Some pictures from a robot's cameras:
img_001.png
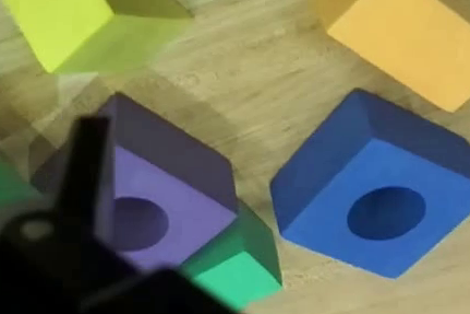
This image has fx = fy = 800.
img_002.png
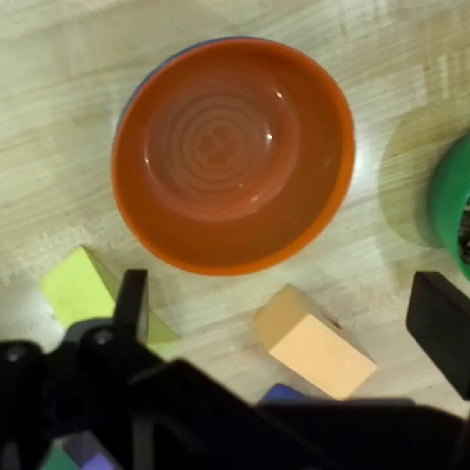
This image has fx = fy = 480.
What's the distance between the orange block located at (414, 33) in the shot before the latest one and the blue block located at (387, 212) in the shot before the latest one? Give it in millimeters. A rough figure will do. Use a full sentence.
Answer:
Going straight from the orange block located at (414, 33) in the shot before the latest one to the blue block located at (387, 212) in the shot before the latest one covers 114 mm.
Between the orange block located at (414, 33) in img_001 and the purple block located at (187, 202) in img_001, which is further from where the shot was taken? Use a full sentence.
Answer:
Between the purple block located at (187, 202) in img_001 and the orange block located at (414, 33) in img_001, the greater distance from the camera belongs to the purple block.
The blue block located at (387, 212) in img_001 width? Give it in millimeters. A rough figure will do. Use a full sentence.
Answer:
For the blue block located at (387, 212) in img_001, the width is 81 mm.
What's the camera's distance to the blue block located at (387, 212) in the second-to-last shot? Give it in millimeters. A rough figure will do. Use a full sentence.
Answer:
The z-distance from the camera to the blue block located at (387, 212) in the second-to-last shot is 394 mm.
